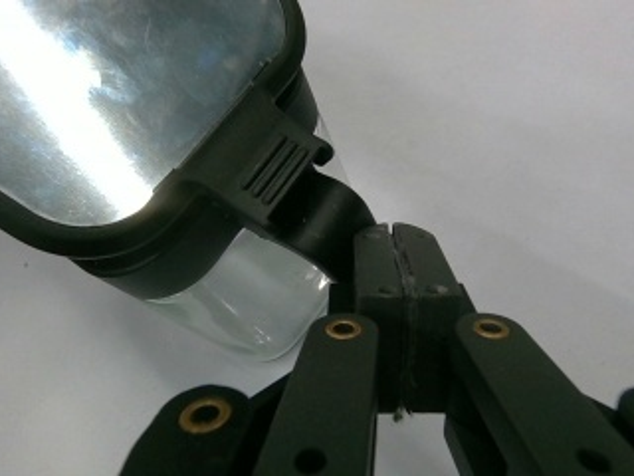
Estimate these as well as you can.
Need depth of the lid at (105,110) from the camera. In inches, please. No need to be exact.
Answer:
Its depth is about 4 inches.
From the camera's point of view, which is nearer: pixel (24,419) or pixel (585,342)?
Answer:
Pixel (585,342) is nearer the lens.
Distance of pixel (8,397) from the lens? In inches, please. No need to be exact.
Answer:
The camera is 8 inches from pixel (8,397).
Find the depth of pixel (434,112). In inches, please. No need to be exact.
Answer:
Roughly 8 inches.
